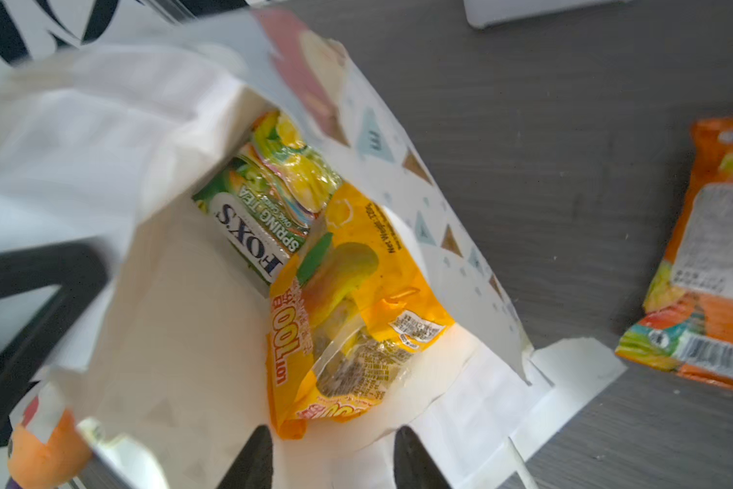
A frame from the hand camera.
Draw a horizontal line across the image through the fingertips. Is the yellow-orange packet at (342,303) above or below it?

above

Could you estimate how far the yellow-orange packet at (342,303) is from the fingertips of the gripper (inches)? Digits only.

4.2

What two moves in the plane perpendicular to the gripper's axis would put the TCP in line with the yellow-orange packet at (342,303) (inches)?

right by 0.3 and down by 1.1

